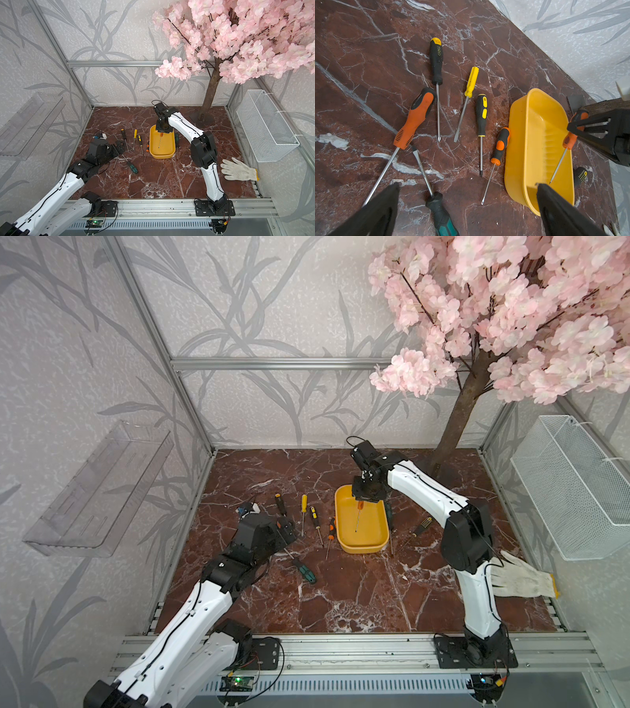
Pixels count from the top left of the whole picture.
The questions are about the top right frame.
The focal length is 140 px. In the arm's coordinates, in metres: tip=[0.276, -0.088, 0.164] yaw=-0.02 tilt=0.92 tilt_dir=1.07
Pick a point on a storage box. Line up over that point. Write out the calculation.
Storage box: at (515, 161)
Going straight down, the gripper lands at: (415, 173)
Offset right in the image ≈ 0.181 m
Offset up in the image ≈ 0.017 m
Image right, in the arm's axes = (cos(yaw), sin(yaw)) = (cos(-0.02), sin(-0.02)) = (1.000, -0.020)
Image up, in the arm's axes = (-sin(yaw), cos(yaw)) = (0.020, 1.000)
Move = offset right · image right + offset up · image up = 0.181 · (1.000, -0.020) + 0.017 · (0.020, 1.000) = (0.181, 0.013) m
New position = tip + move = (0.276, -0.088) + (0.181, 0.013) = (0.457, -0.075) m
Distance to move = √(0.181² + 0.013²) = 0.181 m
Lined up to begin with (within 0.02 m)? 0.181 ≥ 0.02, so no
